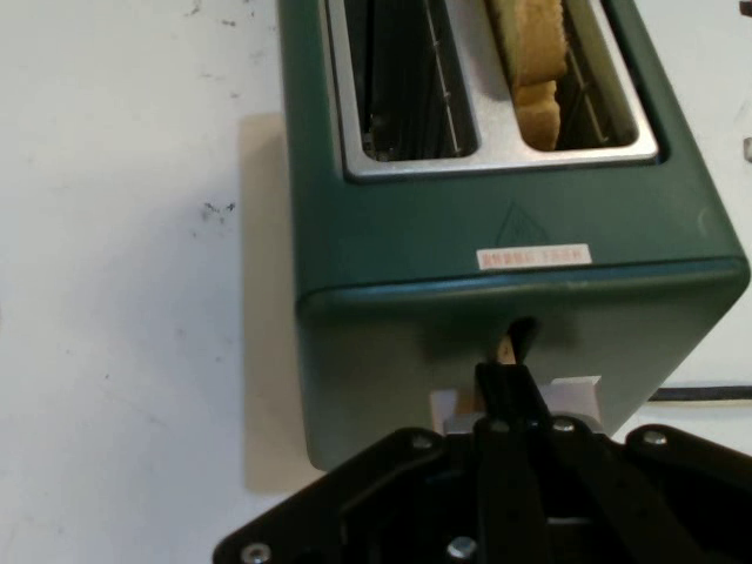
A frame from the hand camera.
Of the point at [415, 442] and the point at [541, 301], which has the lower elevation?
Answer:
the point at [541, 301]
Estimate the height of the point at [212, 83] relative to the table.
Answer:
0.000 m
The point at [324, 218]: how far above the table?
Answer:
0.159 m
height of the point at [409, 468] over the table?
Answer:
0.193 m
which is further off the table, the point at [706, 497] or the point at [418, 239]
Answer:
the point at [706, 497]
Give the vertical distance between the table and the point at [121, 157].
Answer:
0.000 m
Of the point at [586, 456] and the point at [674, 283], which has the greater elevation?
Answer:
the point at [586, 456]
